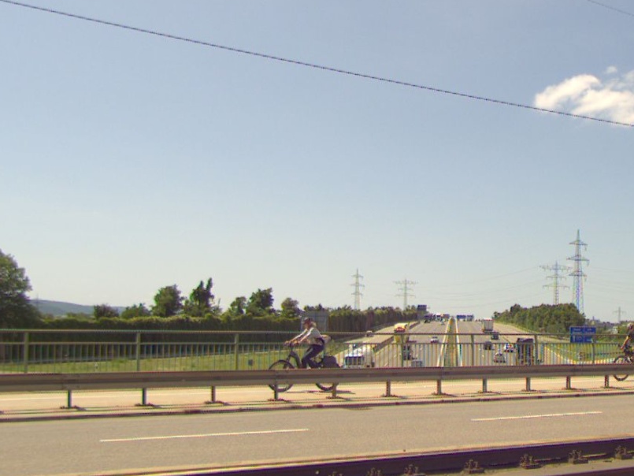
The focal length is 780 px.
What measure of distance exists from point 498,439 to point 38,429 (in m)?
6.88

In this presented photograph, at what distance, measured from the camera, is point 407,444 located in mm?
8666

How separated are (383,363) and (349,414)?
3.75 meters

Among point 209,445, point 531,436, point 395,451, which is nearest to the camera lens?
point 395,451

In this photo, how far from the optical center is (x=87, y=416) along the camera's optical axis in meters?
14.0

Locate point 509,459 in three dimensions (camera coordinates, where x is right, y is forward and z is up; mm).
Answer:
(2060, 7995, -2278)

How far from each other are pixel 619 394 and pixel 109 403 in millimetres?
10797

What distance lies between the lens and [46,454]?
9.51m

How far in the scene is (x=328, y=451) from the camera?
932cm

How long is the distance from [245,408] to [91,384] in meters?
2.80

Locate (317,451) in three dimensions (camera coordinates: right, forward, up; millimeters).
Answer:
(5, 8303, -2216)

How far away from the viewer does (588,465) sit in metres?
6.63

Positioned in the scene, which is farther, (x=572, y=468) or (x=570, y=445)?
(x=570, y=445)

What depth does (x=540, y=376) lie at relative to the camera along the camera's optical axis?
21.1 m

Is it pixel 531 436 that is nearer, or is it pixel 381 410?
pixel 531 436

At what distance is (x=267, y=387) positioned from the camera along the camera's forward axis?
59.3ft

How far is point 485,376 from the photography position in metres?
20.9

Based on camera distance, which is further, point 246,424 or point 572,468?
point 246,424

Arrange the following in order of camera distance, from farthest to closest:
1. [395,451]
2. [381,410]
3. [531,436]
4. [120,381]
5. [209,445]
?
1. [120,381]
2. [381,410]
3. [209,445]
4. [531,436]
5. [395,451]

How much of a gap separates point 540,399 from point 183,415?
7.29 m

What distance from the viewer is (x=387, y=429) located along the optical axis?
11133 mm

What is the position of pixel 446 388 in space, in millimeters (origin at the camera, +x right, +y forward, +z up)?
(3042, 17736, -3381)

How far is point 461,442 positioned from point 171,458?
3.35 meters
